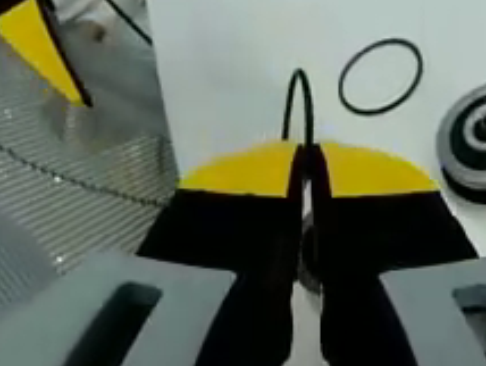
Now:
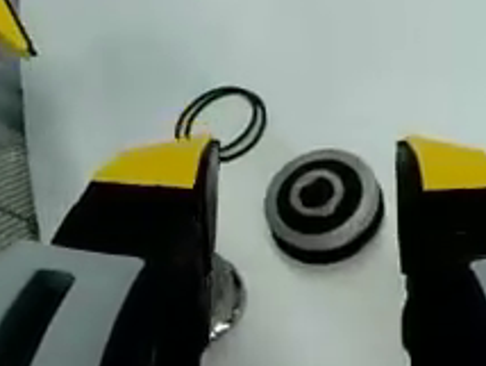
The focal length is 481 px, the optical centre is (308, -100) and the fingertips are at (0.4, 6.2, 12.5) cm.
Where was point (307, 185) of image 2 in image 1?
[481, 119]
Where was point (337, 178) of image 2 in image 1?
out of view
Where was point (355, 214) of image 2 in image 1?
out of view
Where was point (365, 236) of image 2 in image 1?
out of view
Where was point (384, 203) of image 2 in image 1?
out of view
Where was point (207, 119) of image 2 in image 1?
[362, 72]
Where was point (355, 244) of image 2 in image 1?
out of view
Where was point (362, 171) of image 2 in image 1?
out of view
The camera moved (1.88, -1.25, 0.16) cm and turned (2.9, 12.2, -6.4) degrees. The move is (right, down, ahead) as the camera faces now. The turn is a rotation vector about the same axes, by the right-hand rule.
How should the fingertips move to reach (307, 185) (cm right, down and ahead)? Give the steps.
Same point in image 1: (481, 119)
Lens distortion: too large to triangulate
Depth: about 15.1 cm
Right of the camera: about 0.0 cm
Down from the camera: about 10.2 cm
Offset = (right, down, depth) - fingertips = (0.0, 10.2, 15.1) - (0.4, 6.2, 12.5) = (-0.4, 4.0, 2.6) cm
If I closed now, would that point be between the fingertips? no
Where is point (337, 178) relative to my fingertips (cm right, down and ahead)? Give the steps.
Same point in image 1: out of view, so can't triangulate
Depth: about 15.0 cm
Right of the camera: about 1.0 cm
Down from the camera: about 9.8 cm
Offset = (right, down, depth) - fingertips = (1.0, 9.8, 15.0) - (0.4, 6.2, 12.5) = (0.6, 3.6, 2.5) cm
If I closed now, would that point be between the fingertips? no
